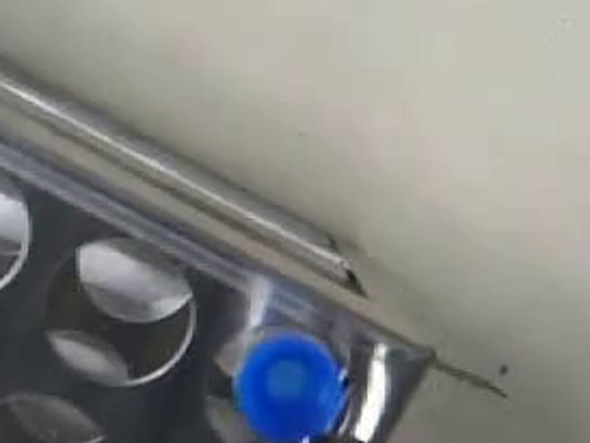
How far does point <212, 333> lie from the point of view of this shot?
Answer: 15.2 cm
Need depth of point <236, 340> from the camera.
Answer: 15.3 cm
What is the depth value of point <327, 124>?
Answer: 23.4 cm
